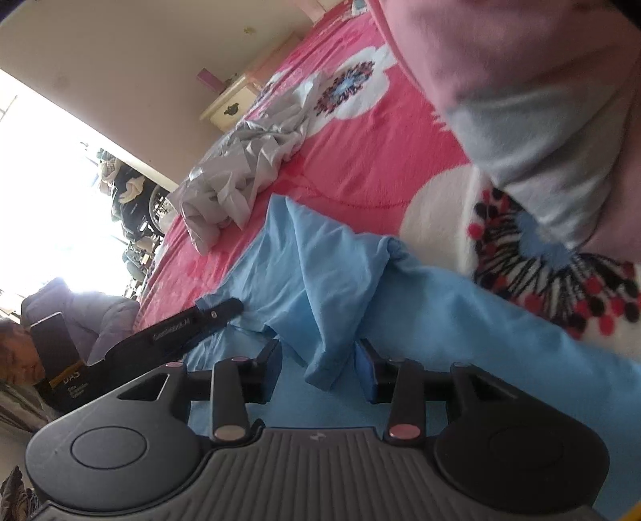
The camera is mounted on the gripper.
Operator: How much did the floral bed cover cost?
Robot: Can't tell from a photo.
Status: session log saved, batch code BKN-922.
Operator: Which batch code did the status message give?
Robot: The batch code is BKN-922.
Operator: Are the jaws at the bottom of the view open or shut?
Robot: They are open.
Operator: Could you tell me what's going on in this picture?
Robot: A black gripper hovers over a light blue piece of fabric on a bed with a pink floral cover, with a second black gripper tool and part of a person visible at the left.
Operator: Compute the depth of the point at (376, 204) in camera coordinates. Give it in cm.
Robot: 23.2 cm.
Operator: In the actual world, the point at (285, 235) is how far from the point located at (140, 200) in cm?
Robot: 186.8 cm.
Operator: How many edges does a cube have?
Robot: Twelve edges.
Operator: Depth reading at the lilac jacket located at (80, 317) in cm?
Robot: 57.6 cm.
